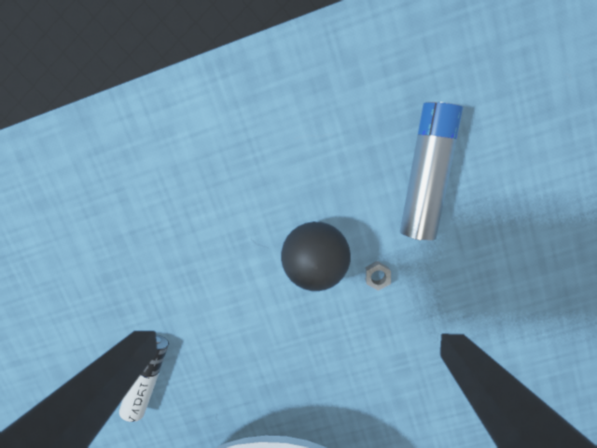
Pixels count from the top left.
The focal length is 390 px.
**Question:** The battery at [430, 170]: how far in front of the fingers, along the direction the hand points? A rough figure will do.
**Answer:** 0.07 m.

**Question:** how much left or right till im lined up with the battery at [430, 170]
A rough figure will do.
**Answer:** Approximately 0.06 m right.

**Question:** how far is the nut away from the gripper tips
A rough figure will do.
**Answer:** 0.09 m away.

**Question:** Move the end effector until it points at the battery at [144, 385] — how far in each direction, sideways and vertical? A rough figure will do.
**Answer:** Just 0.09 m left and 0.07 m down.

**Question:** how far is the spot at pixel [58, 271] off the gripper centerline, left or right? A rough figure will do.
**Answer:** 0.14 m left to line up with the spot at pixel [58, 271].

